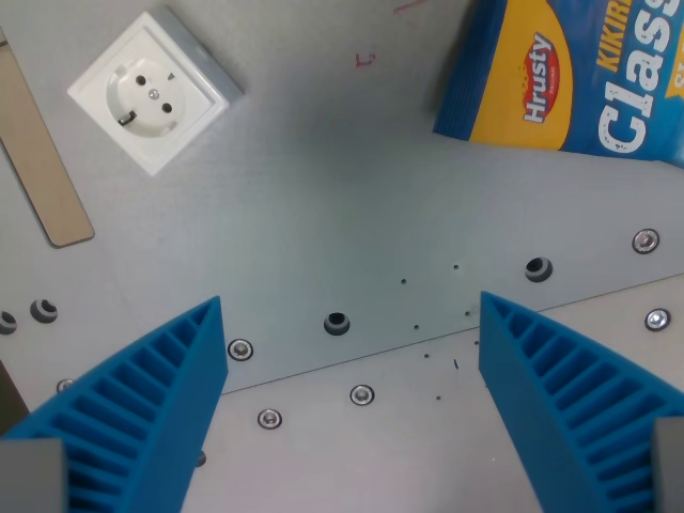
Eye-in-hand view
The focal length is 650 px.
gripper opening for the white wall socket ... 2.8 inches
